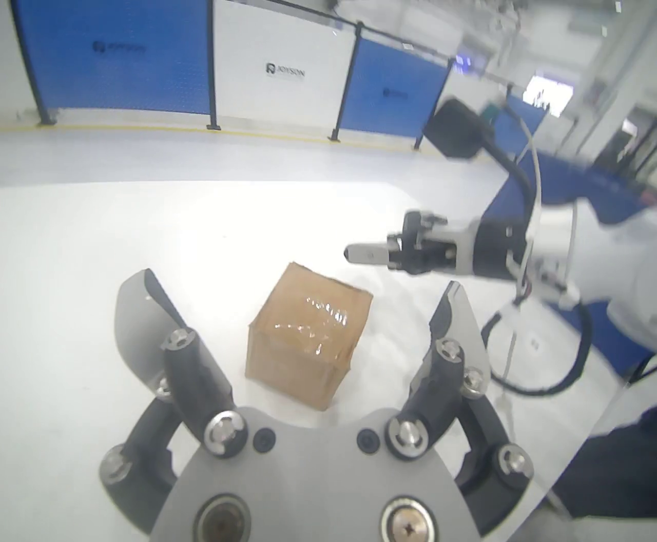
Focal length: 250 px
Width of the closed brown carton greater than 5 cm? yes
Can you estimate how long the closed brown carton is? approximately 10.7 cm
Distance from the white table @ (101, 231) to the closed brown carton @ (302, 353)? approximately 34.0 cm
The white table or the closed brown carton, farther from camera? the white table
